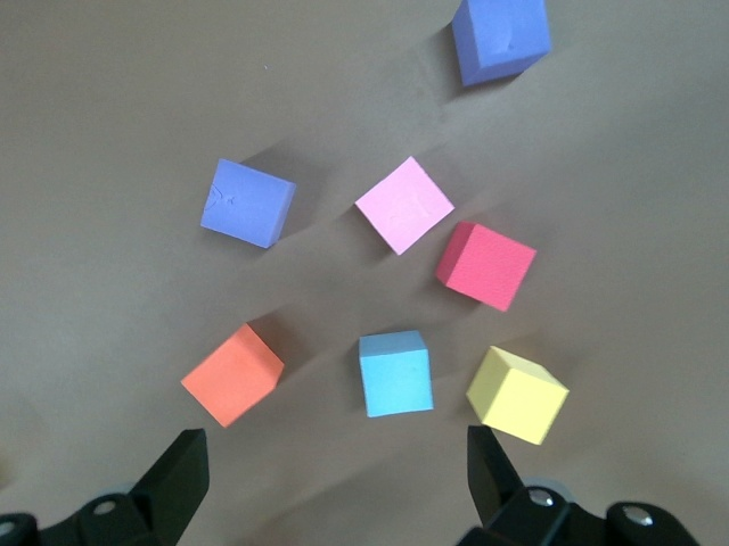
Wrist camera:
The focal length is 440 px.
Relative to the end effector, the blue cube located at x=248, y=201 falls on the left.
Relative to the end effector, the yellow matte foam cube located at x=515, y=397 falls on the right.
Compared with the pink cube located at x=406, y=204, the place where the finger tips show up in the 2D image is lower.
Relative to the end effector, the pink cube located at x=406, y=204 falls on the right.
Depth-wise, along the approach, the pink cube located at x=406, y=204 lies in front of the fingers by 22 cm.
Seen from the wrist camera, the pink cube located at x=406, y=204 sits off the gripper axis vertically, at 9 cm up.
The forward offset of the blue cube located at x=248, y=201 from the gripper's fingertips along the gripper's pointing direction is 22 cm.
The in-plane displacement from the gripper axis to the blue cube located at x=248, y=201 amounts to 9 cm left and 10 cm up.
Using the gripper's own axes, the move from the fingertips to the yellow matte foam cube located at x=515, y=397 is 15 cm right, 8 cm down and 23 cm forward.
